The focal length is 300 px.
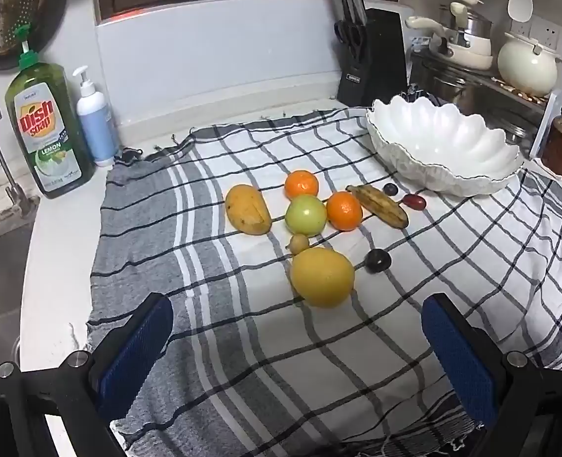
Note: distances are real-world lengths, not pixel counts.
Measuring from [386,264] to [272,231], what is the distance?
0.456 feet

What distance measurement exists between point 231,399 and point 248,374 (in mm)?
28

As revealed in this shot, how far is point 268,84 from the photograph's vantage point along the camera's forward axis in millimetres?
605

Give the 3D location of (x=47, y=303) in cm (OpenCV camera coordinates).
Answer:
(-28.4, 9.5, 28.0)

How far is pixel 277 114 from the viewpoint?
60.3 cm

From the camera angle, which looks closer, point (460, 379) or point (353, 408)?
point (460, 379)

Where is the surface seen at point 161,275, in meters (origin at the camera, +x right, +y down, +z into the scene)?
(-0.133, 0.053, 0.318)

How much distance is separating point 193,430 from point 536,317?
0.372 meters

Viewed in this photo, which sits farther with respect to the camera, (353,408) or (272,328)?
(272,328)

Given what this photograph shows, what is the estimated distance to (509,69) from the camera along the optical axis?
46.9 cm

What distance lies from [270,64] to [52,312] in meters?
0.597

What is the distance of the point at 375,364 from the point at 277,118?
1.632 ft

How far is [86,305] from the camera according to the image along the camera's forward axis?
28.6cm

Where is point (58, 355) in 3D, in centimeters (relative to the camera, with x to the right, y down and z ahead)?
(-23.7, 13.8, 23.7)

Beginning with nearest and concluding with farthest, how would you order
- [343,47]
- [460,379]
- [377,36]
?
[460,379] → [377,36] → [343,47]

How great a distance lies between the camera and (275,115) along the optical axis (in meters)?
0.603

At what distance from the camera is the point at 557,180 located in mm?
452

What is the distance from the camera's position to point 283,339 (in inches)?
10.49

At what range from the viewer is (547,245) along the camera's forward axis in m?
0.319

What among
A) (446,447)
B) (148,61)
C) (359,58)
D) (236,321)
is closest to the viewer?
(446,447)

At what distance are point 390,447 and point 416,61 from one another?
80.4cm

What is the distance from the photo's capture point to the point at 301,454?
0.191 metres

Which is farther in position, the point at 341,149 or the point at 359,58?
the point at 359,58
